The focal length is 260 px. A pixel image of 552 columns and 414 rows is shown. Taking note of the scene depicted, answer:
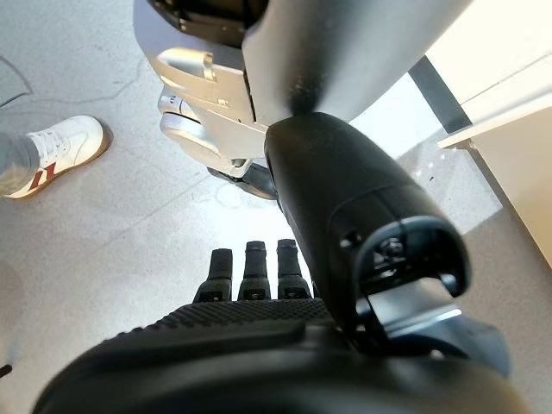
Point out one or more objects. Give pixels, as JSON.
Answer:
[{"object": "grey floor", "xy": [103, 250]}]

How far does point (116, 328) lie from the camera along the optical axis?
71.5cm

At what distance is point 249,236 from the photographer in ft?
2.570

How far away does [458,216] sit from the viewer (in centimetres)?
79.2

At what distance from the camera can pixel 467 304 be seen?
76.6cm

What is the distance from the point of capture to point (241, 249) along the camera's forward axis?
0.776 m

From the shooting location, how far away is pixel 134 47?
2.620 feet

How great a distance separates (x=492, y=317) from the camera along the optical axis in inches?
30.13
